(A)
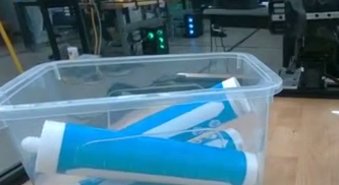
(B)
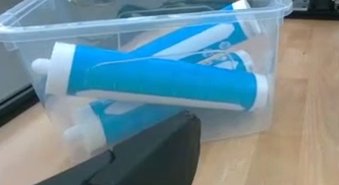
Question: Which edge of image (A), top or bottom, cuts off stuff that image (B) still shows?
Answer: bottom

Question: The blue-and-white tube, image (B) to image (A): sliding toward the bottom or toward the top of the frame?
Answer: toward the bottom

